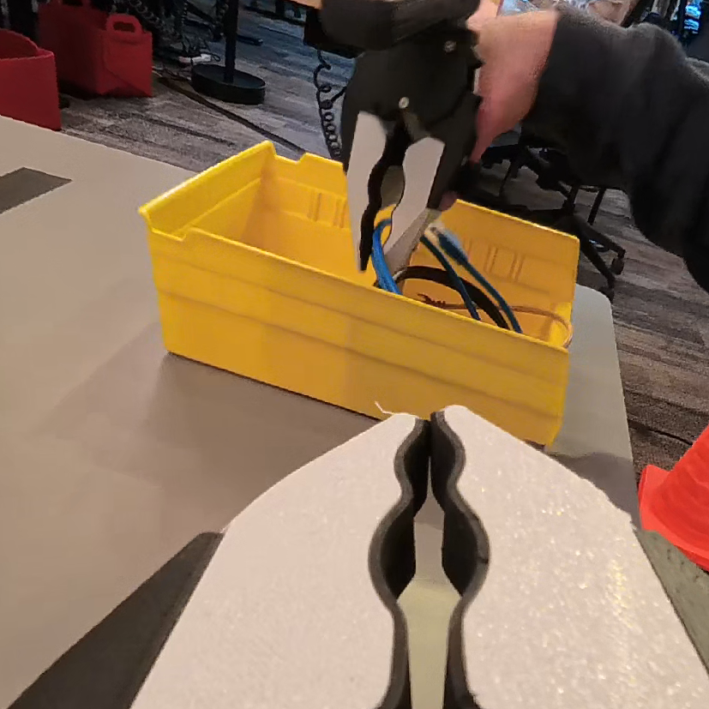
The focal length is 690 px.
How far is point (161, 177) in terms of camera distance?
2.671 ft

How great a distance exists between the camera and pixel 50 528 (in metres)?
0.365

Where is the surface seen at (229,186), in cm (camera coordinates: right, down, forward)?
(-9.0, -12.0, 57.2)

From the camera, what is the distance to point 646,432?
1.885 m

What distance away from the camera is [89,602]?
0.329 m

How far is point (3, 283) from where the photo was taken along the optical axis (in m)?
0.566

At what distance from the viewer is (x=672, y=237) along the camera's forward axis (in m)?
0.453

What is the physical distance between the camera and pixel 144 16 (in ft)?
12.024

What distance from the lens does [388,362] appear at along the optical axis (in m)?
0.464

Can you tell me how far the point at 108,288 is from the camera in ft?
1.925
